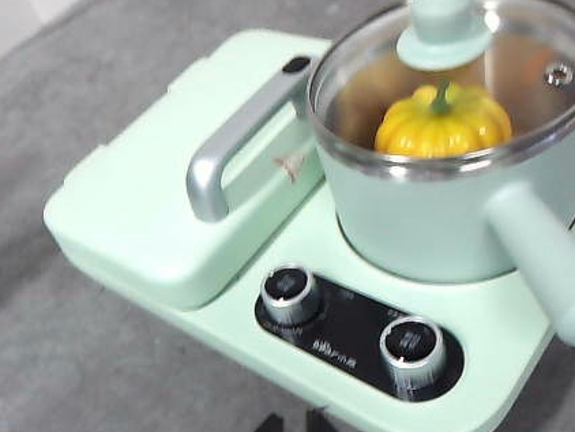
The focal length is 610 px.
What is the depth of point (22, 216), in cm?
60.9
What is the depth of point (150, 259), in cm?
39.1
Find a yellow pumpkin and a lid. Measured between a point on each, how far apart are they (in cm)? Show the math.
Yellow pumpkin: pixel (448, 119), depth ≈ 36.6 cm
Lid: pixel (508, 40), depth ≈ 35.3 cm
Offset in the image plane ≈ 5.1 cm
Depth offset = 36.6 − 35.3 = 1.3 cm
Straight-line distance = √(offset in the image plane² + depth offset²) = √(5.1² + 1.3²) = 5.3 cm
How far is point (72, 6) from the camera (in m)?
0.914
